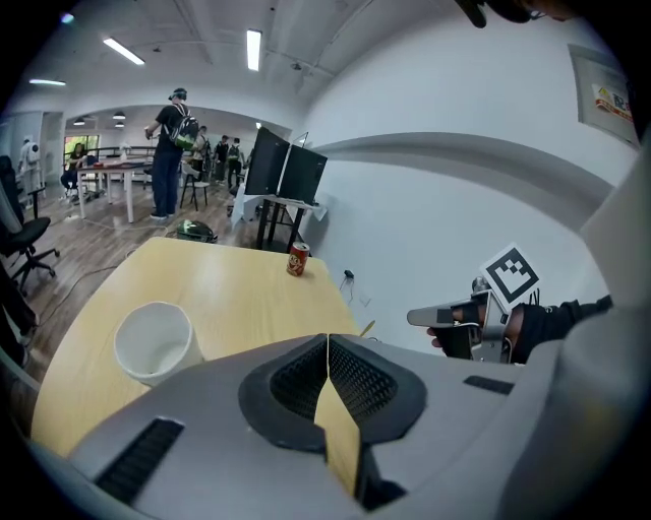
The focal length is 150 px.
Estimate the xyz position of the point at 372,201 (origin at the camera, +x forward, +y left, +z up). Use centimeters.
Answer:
(115.9, -37.1, 45.9)

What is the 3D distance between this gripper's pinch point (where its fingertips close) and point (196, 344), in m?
0.18

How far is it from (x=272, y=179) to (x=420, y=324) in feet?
4.45

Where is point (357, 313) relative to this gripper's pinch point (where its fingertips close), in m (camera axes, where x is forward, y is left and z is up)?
(1.072, -0.242, -0.388)

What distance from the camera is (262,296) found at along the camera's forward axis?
1.104ft

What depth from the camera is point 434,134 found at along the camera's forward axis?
57.3 centimetres

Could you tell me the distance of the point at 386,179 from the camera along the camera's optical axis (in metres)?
1.05

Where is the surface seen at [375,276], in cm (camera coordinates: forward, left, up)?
(106.4, -35.4, -13.0)

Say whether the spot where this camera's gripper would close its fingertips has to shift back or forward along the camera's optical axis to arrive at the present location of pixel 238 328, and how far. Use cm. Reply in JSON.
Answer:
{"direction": "forward", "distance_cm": 13.5}

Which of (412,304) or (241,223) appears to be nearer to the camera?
(412,304)

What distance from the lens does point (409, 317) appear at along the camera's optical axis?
8.42 inches

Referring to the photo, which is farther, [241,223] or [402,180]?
[241,223]

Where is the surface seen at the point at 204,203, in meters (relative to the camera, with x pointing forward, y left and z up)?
(2.526, 2.447, 1.115)

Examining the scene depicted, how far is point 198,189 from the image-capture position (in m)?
3.10

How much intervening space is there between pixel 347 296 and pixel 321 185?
1576 mm

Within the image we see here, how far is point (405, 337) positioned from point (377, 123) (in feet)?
5.02

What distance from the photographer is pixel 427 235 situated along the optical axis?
757 millimetres

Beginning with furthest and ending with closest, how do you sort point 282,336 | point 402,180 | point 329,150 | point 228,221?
point 228,221 > point 329,150 > point 402,180 > point 282,336

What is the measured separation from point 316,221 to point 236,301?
1.84 m

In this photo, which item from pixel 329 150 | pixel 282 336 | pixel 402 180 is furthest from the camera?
pixel 329 150

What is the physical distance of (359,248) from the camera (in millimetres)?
1252

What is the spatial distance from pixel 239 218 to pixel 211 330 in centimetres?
151.3

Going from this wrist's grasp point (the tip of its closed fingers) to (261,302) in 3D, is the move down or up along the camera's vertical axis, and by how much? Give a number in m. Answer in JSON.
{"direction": "down", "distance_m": 0.043}

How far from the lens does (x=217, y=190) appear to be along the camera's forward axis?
3.53 meters

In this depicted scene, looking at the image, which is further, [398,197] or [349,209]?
[349,209]

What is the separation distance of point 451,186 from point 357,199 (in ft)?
2.64

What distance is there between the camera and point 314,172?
4.374 ft
